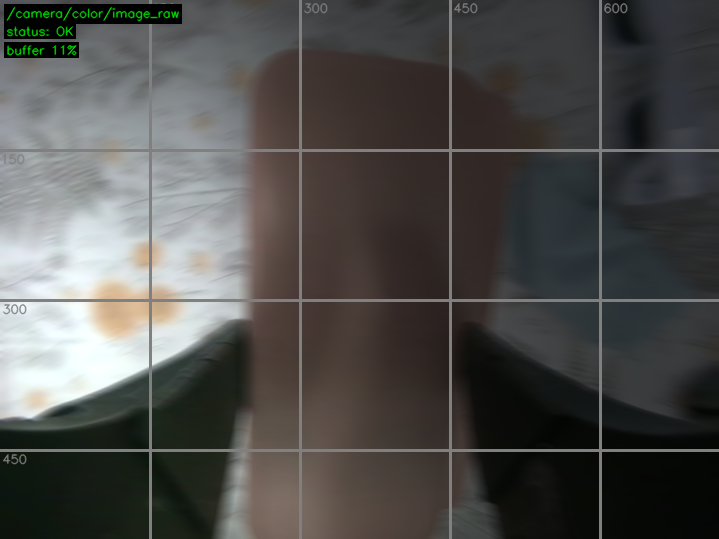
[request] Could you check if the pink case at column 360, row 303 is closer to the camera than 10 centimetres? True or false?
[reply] false
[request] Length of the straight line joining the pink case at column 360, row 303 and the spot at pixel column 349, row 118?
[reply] 5.3 centimetres
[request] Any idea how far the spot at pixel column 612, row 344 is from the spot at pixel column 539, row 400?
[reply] 22.0 centimetres
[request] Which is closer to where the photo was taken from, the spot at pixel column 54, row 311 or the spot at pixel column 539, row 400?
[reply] the spot at pixel column 539, row 400
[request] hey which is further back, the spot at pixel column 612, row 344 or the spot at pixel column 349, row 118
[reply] the spot at pixel column 612, row 344
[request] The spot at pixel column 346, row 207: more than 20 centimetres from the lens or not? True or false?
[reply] false
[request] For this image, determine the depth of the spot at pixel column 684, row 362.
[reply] 25.8 centimetres
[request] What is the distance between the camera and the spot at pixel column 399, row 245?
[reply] 13.0 centimetres
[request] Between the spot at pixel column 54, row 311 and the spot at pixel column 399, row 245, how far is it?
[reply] 35.1 centimetres
